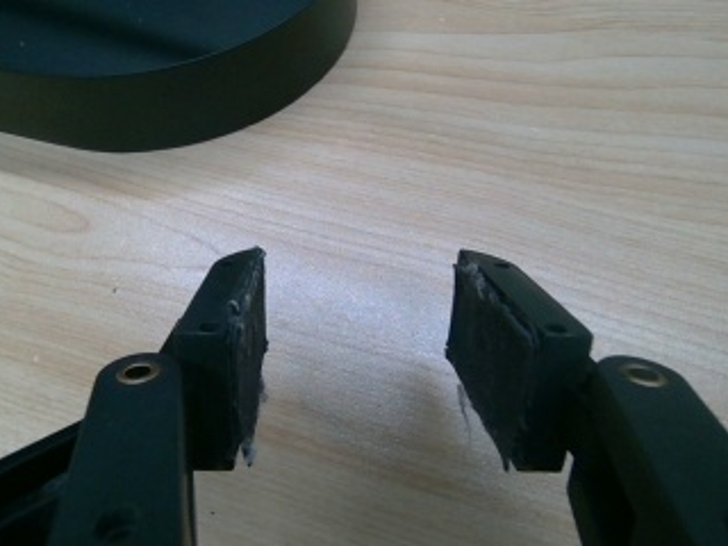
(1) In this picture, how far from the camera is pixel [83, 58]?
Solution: 175 mm
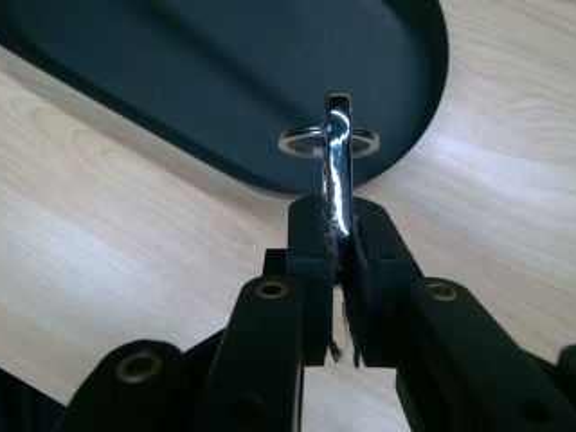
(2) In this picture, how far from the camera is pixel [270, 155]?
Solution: 232 mm
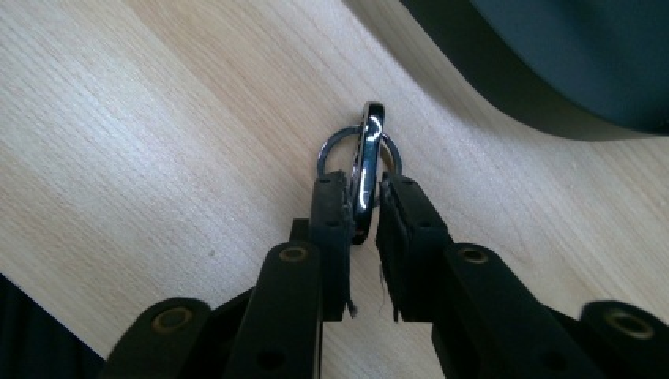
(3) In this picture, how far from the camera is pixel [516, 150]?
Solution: 130 mm
